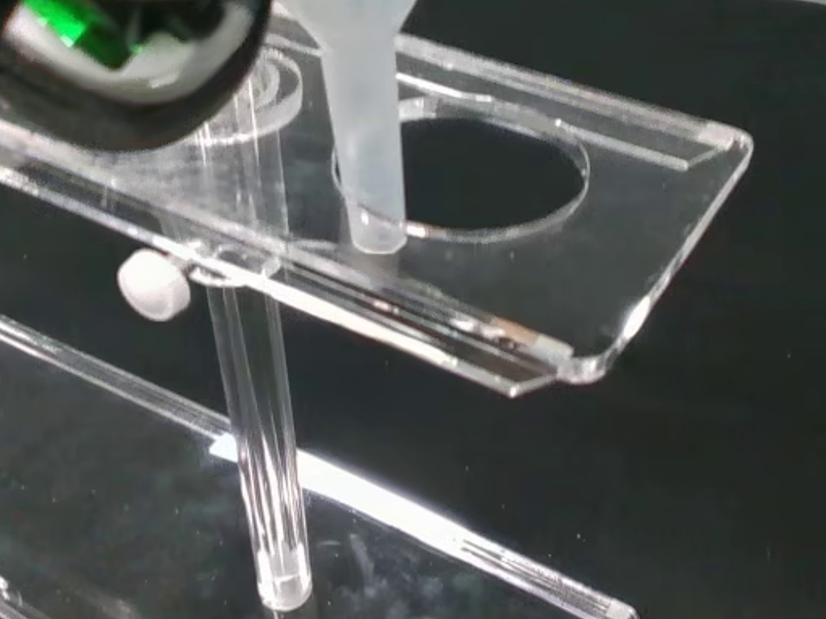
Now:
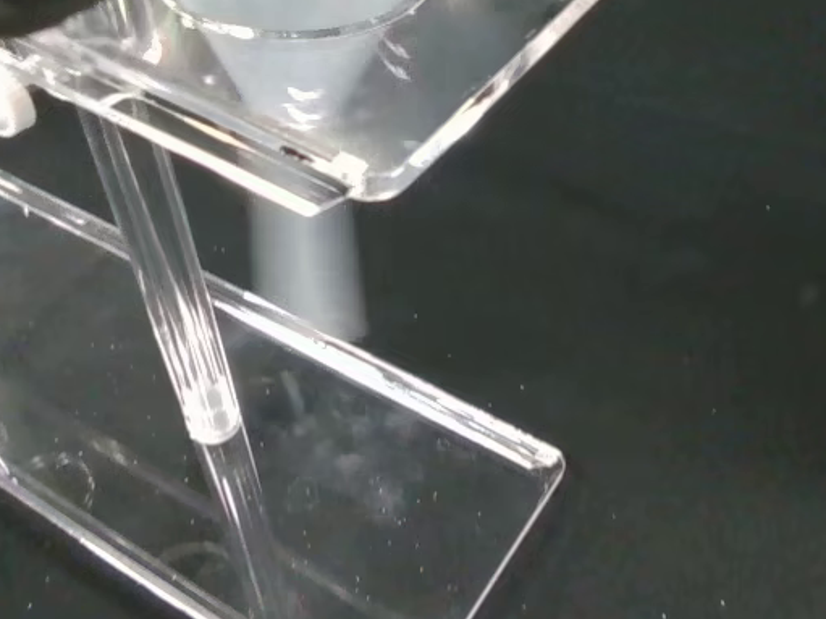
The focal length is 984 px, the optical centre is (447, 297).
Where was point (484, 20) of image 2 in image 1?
[638, 216]
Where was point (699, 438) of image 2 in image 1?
[764, 592]
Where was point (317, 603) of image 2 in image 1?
out of view
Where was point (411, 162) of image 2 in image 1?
[616, 347]
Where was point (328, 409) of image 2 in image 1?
[398, 571]
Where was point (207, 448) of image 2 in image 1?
[278, 614]
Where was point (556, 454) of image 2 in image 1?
[629, 612]
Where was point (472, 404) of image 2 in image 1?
[539, 562]
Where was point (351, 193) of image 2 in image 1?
[559, 374]
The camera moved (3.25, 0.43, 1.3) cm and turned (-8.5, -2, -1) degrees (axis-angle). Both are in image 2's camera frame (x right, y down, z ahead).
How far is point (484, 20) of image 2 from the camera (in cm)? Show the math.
Same point in image 1: (638, 216)
Lens distortion: small
Corrected for the turn = (638, 216) rotated by (8.5, 2, 1) degrees = (682, 69)
Shift in x = 682 − 484 = 198 px
Pixels from centre = 682 − 447 = 235 px
Depth = (focal length × move right − pixels from centre × move ahead) / shift = (984 × 3.25 − 235 × 1.3) / 198 = (3198 − 305.5) / 198 = 2892.5 / 198 = 14.6 cm
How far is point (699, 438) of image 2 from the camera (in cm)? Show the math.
Same point in image 1: (764, 592)
Lens distortion: small
Corrected for the turn = (764, 592) rotated by (8.5, 2, 1) degrees = (787, 447)
Shift in x = 787 − 699 = 88 px
Pixels from centre = 787 − 447 = 340 px
Depth = (focal length × move right − pixels from centre × move ahead) / shift = (984 × 3.25 − 340 × 1.3) / 88 = (3198 − 442) / 88 = 2756 / 88 = 31.3 cm
